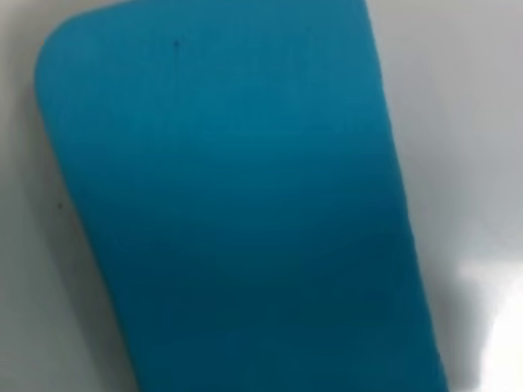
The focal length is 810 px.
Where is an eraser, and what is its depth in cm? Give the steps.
Location: (256, 296)
Edges: (126, 339), (418, 268)
Apparent size = √((418 − 126)² + (339 − 268)²) = 301 px
Physical size ≈ 5.3 cm
Distance = focal length × physical size ÷ apparent size = 810 × 5.3 ÷ 301 = 14.3 cm
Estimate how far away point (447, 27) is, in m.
0.150
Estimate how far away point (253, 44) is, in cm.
13.6
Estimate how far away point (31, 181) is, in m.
0.149
